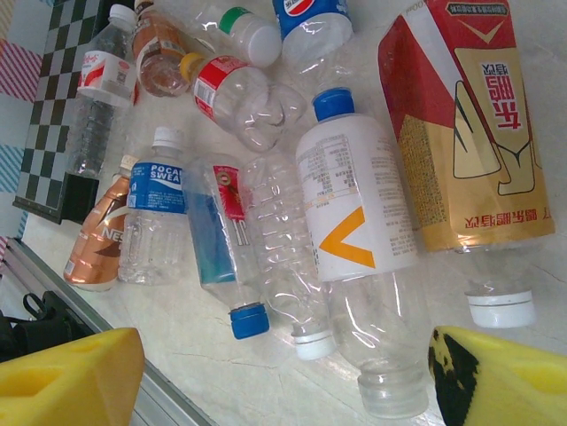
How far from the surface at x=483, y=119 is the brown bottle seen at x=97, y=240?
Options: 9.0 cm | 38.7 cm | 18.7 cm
38.7 cm
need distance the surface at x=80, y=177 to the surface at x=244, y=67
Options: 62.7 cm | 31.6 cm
31.6 cm
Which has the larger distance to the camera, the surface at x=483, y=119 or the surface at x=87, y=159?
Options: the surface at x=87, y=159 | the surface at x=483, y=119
the surface at x=87, y=159
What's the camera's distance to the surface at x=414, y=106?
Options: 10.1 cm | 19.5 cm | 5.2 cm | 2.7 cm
19.5 cm
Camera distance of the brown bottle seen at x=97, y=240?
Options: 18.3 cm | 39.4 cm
39.4 cm
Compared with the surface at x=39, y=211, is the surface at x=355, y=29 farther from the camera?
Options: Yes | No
No
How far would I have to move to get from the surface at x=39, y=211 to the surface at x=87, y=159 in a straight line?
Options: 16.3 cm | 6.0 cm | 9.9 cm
16.3 cm
